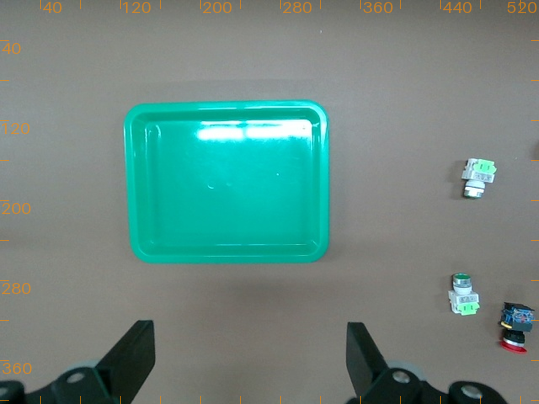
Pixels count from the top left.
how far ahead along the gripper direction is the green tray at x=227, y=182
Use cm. Close to 40.5 cm.
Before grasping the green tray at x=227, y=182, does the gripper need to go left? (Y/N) Y
